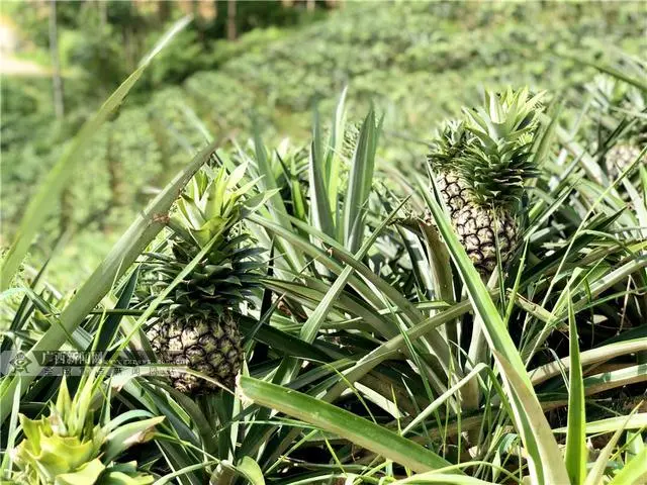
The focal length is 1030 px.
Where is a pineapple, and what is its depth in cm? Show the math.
Position in the image: (205, 284)
Edges: (193, 393), (221, 169)
Size in the image = √((221 - 193)² + (393 - 169)²) = 226 px
Physical size ≈ 27.0 cm
Depth = focal length · physical size / size in the image = 1030 · 27.0 / 226 = 123.1 cm
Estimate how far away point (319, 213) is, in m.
1.605
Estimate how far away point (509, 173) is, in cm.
138.6
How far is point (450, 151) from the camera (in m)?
1.453
